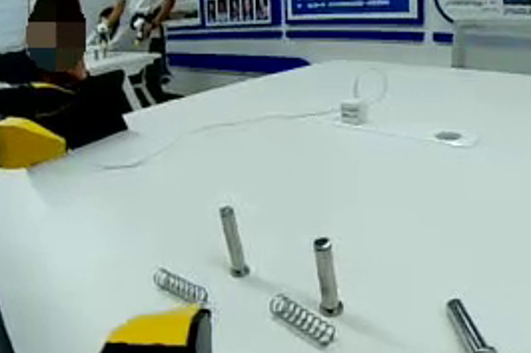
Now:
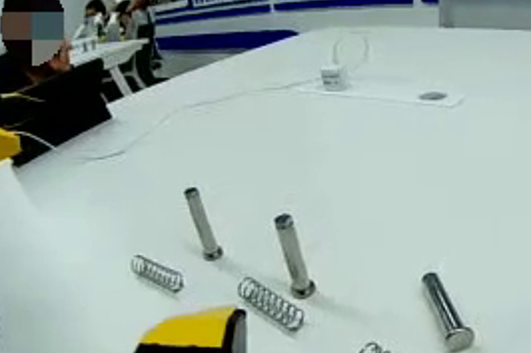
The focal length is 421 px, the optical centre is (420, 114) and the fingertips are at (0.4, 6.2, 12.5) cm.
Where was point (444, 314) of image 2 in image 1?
[468, 335]
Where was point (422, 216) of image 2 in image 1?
[444, 246]
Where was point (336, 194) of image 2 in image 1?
[360, 221]
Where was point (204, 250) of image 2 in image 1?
[232, 267]
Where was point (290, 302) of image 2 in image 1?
[321, 318]
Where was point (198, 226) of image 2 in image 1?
[229, 244]
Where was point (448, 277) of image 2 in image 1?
[470, 302]
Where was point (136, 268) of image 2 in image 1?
[159, 280]
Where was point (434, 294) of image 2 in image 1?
[458, 317]
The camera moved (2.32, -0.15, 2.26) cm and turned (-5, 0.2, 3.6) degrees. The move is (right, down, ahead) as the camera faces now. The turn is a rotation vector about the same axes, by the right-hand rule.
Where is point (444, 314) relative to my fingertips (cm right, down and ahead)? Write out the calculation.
Same point in image 1: (468, 335)
Lens distortion: too large to triangulate
Estimated depth ≈ 21.5 cm
Right of the camera ≈ 1.3 cm
Down from the camera ≈ 11.1 cm
Offset = (right, down, depth) - fingertips = (1.3, 11.1, 21.5) - (0.4, 6.2, 12.5) = (0.9, 4.9, 9.0) cm
If I closed now, would that point be between the fingertips? no
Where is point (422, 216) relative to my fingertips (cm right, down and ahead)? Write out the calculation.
Same point in image 1: (444, 246)
Lens distortion: small
Without the rotation = (444, 246) rotated by (5, -0.2, -3.6) degrees = (449, 205)
Disparity in x = 449 - 422 = 27 px
Pixels from centre = 449 - 420 = 29 px
Depth = (focal length · move right - pixels from centre · move ahead) / disparity = (421 · 2.32 - 29 · 2.26) / 27 = (976.72 - 65.54) / 27 = 911.18 / 27 = 33.7 cm
Right of the camera ≈ 0.1 cm
Down from the camera ≈ 8.4 cm
Offset = (right, down, depth) - fingertips = (0.1, 8.4, 33.7) - (0.4, 6.2, 12.5) = (-0.3, 2.2, 21.2) cm
If I closed now, would that point be between the fingertips? no
